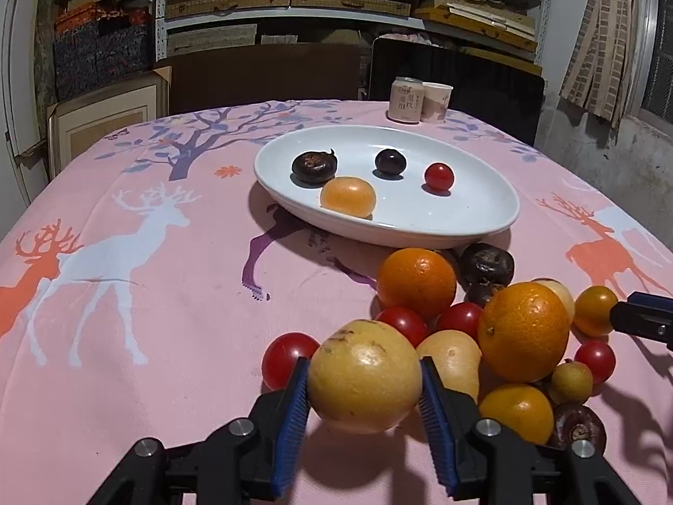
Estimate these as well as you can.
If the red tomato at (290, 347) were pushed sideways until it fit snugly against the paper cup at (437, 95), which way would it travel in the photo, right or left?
Right
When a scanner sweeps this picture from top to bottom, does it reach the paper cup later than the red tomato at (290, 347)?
No
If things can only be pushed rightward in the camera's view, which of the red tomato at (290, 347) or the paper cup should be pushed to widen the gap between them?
The paper cup
